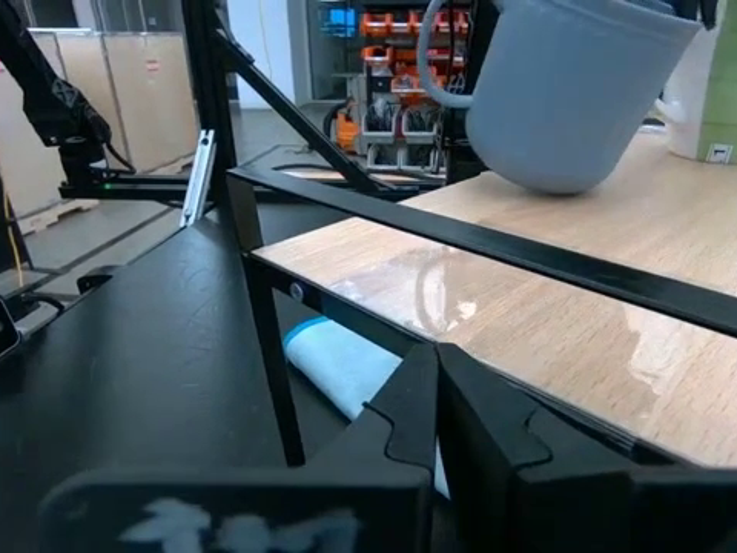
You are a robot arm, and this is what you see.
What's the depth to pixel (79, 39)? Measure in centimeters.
307.0
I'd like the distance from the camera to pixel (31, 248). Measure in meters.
2.778
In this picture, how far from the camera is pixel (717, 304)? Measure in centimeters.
8.3
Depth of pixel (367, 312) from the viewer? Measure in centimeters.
15.9
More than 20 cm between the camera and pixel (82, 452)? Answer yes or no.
yes
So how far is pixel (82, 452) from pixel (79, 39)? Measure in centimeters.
355.5
